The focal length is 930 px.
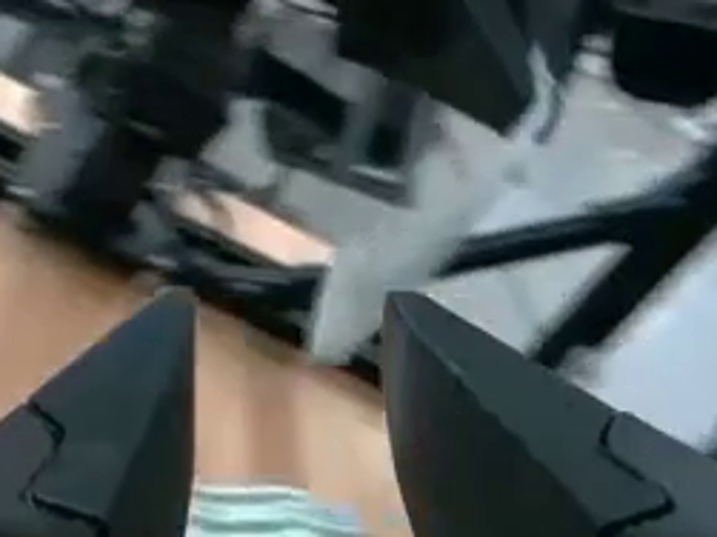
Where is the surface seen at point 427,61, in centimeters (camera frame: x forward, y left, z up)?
(24.4, -1.7, 5.4)

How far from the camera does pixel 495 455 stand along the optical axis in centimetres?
7.8

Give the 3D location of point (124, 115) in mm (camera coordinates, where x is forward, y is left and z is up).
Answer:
(598, 156, 102)

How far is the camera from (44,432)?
0.068 m

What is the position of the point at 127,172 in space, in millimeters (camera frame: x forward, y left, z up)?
(616, 158, 65)

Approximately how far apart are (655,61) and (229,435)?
1.207 ft

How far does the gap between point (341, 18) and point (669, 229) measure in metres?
0.485

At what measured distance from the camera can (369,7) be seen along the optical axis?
10.03 inches

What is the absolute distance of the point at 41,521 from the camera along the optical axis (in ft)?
0.186

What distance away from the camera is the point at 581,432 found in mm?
74

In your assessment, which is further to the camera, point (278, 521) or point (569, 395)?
point (278, 521)

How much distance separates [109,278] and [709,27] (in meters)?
0.440

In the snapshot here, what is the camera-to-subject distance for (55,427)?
0.069m

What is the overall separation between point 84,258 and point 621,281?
0.387 metres

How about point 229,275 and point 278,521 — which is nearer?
point 278,521

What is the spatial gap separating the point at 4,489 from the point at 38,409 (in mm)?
12

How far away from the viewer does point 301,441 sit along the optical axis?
2.035 feet

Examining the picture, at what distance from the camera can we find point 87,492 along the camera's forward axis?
6.0cm

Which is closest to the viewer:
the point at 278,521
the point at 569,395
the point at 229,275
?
the point at 569,395

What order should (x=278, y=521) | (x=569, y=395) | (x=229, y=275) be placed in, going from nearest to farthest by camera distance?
(x=569, y=395), (x=278, y=521), (x=229, y=275)

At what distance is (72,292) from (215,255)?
128 mm

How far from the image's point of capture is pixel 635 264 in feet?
2.322
